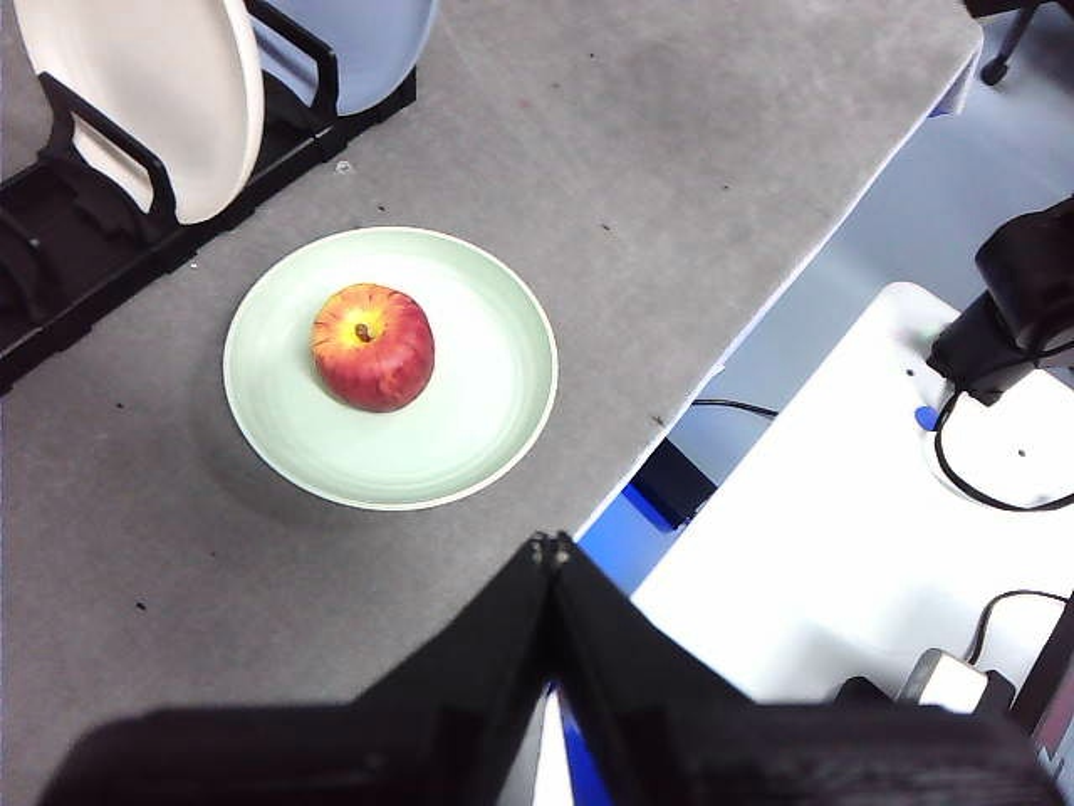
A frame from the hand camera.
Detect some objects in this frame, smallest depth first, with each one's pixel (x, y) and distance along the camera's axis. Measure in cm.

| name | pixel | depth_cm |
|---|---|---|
| red apple | [371, 345] | 42.7 |
| white plate | [183, 78] | 46.2 |
| light green plate | [490, 395] | 48.7 |
| black dish rack | [74, 247] | 49.0 |
| white plate | [376, 44] | 52.9 |

